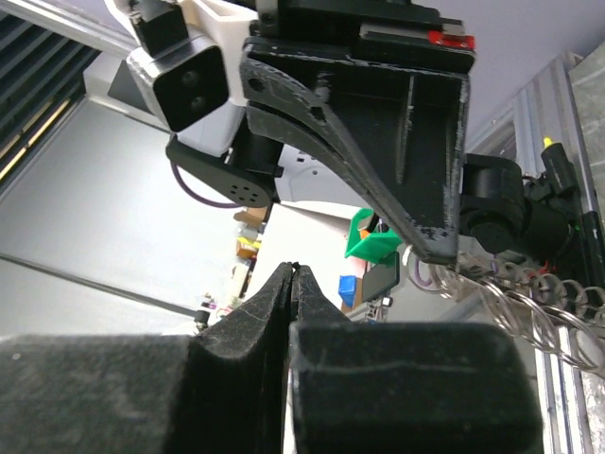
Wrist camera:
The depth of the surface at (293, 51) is 0.163 meters.
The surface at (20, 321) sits 2.709 meters from the camera.
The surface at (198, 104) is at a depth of 0.206 meters.
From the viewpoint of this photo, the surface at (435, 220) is 0.151 meters away.
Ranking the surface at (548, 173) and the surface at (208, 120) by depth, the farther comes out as the surface at (548, 173).
